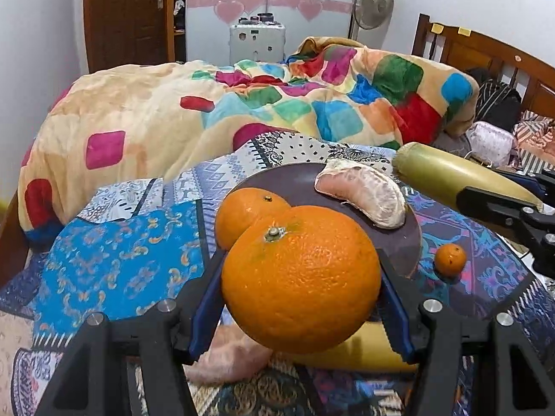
<question>If the peeled pale pomelo segment at <364, 193> were mistakenly moved to exactly where the tiny orange kumquat at <451, 260> is, would it shift to the left or right?
A: right
B: left</question>
<answer>A</answer>
<question>Would the dark round plate at <402, 248> have to move leftward in the picture to reach its centre?
A: no
B: yes</question>
<answer>B</answer>
<question>Imagine a barrier running down the left edge of the frame. Which would be nearer to it sideways, the tiny orange kumquat at <451, 260> or the peeled pale pomelo segment at <364, 193>?
A: the tiny orange kumquat
B: the peeled pale pomelo segment</question>
<answer>B</answer>
